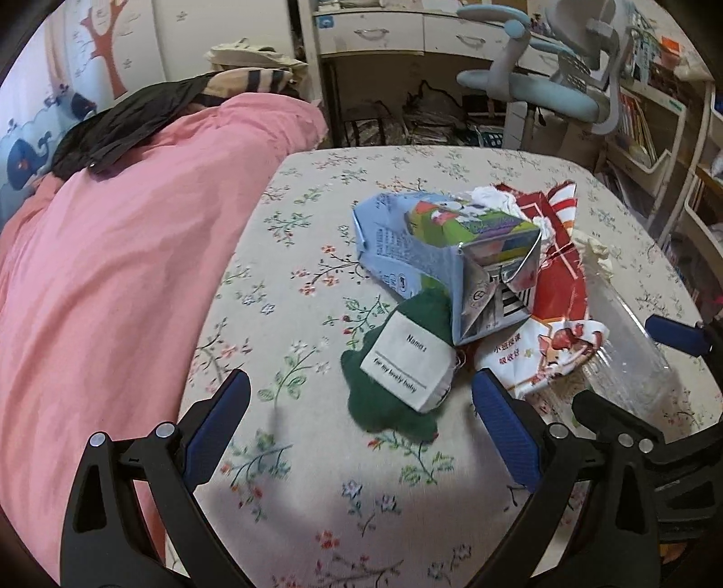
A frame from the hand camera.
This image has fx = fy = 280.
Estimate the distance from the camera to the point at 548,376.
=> About 90 mm
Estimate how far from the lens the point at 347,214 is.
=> About 251 mm
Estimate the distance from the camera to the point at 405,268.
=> About 155 mm
